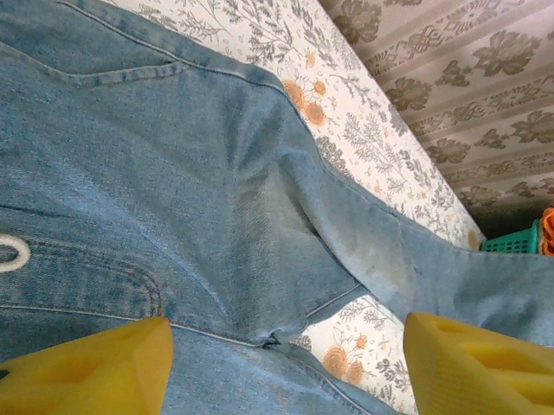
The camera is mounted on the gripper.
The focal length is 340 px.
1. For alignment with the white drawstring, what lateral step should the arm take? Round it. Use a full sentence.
The horizontal offset in the image from the tool tip to the white drawstring is 0.17 m to the left.
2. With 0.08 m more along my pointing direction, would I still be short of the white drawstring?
Yes
